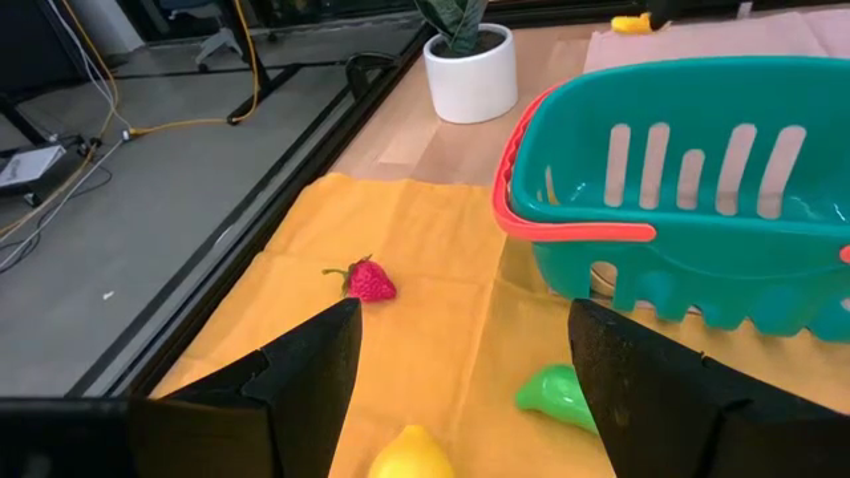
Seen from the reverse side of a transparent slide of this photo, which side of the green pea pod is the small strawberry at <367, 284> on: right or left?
right
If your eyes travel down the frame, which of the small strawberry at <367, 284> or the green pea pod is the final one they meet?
the green pea pod
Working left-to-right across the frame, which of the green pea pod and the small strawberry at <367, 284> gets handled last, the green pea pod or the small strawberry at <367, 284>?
the green pea pod
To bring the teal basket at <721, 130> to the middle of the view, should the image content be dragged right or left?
left
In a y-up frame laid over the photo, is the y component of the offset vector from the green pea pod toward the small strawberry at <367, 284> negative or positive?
positive
